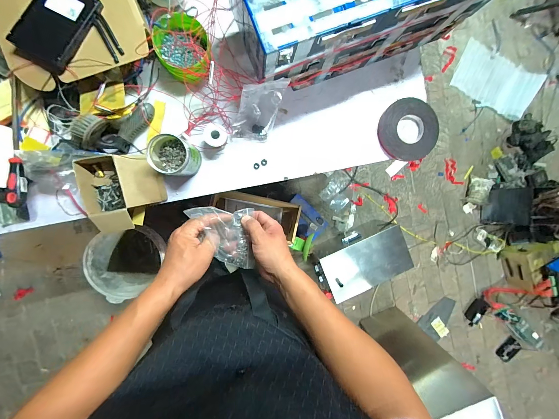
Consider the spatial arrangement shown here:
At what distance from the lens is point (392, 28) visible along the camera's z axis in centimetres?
49.2

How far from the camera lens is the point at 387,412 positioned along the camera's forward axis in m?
0.30

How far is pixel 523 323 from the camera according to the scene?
4.718ft

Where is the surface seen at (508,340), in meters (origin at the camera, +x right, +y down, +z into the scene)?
(1.534, 0.879, 1.595)

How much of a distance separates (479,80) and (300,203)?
1.43 meters

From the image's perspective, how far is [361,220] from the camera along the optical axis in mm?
1445

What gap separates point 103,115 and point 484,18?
6.655 ft

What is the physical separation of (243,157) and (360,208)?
3.275 ft

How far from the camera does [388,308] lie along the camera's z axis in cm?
147.3

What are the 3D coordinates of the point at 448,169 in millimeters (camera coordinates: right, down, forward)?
(1060, -253, 1499)

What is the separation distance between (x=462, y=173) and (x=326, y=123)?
1.34m

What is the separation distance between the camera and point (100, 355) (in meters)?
0.29

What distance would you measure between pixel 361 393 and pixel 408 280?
1387mm

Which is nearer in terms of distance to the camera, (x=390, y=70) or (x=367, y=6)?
(x=367, y=6)

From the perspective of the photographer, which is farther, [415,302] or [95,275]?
[415,302]

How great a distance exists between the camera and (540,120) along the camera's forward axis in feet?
5.44

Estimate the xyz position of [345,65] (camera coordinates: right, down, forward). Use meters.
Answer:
(0.160, -0.350, 0.578)

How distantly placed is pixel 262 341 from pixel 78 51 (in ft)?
2.12

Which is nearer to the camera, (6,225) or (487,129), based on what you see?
(6,225)

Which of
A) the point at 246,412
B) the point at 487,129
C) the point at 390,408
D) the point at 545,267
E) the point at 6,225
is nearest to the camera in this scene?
the point at 246,412

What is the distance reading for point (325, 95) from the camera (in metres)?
0.65

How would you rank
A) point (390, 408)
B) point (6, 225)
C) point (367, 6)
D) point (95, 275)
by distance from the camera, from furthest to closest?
1. point (95, 275)
2. point (6, 225)
3. point (367, 6)
4. point (390, 408)

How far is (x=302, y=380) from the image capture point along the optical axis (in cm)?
26.2
